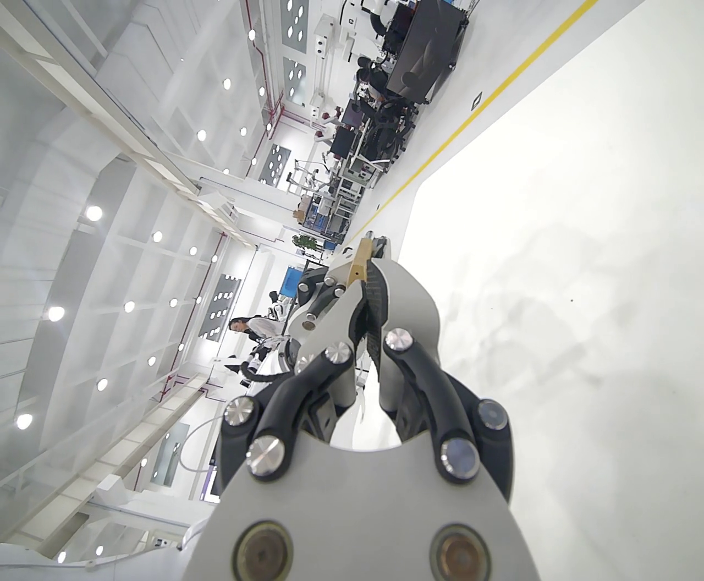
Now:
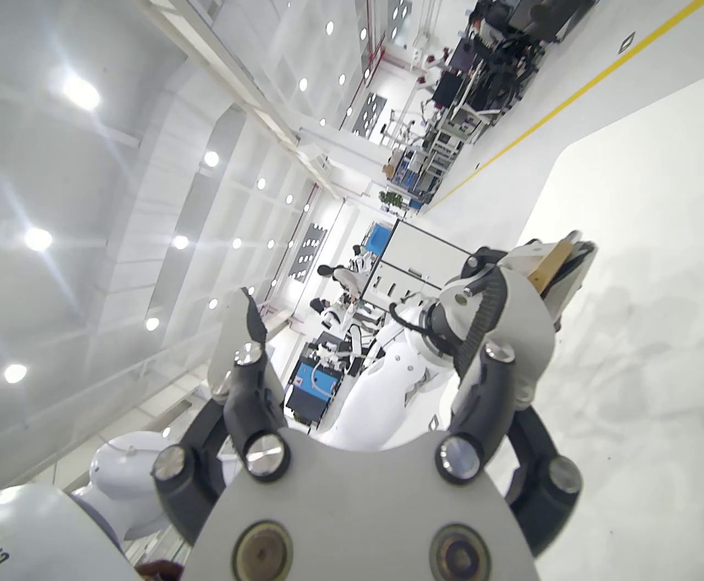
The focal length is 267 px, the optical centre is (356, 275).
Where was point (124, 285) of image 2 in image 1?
out of view
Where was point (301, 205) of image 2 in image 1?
[207, 256]
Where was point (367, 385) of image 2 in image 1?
hidden
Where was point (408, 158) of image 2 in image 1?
[317, 203]
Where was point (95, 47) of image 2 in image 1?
out of view
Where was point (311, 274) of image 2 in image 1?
[226, 331]
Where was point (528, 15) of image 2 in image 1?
[401, 81]
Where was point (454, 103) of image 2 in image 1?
[350, 154]
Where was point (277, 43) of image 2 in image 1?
[170, 96]
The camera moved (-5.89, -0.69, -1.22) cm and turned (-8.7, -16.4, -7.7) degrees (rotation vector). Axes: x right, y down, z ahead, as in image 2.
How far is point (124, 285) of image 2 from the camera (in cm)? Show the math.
In image 1: out of view, so can't triangulate
Depth ≈ 320.6 cm
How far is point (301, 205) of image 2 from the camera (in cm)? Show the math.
In image 1: (207, 256)
Lens distortion: small
Without the rotation = (207, 256) rotated by (8.7, 16.4, 7.7) degrees = (299, 205)
Shift in x = 299 − 301 = -2 px, too small to triangulate
Depth ≈ 635.2 cm
